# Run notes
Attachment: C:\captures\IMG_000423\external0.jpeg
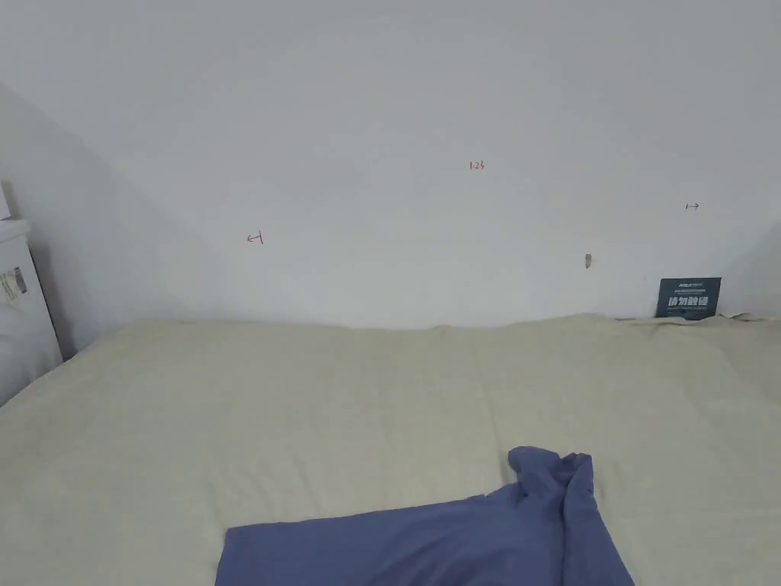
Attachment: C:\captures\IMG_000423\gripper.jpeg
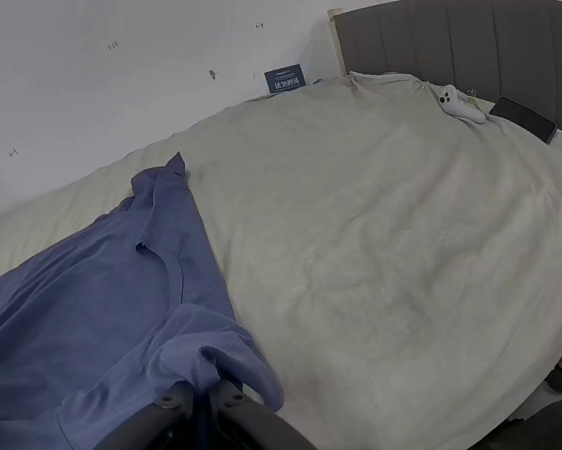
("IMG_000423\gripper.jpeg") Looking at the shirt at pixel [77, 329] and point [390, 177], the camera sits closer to the shirt at pixel [77, 329].
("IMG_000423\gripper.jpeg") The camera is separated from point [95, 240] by 41.2cm.
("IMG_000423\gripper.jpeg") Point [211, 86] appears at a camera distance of 113.9cm.
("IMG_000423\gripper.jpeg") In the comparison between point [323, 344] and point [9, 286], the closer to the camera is point [323, 344].
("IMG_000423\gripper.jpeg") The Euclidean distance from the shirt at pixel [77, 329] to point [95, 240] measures 19.6cm.
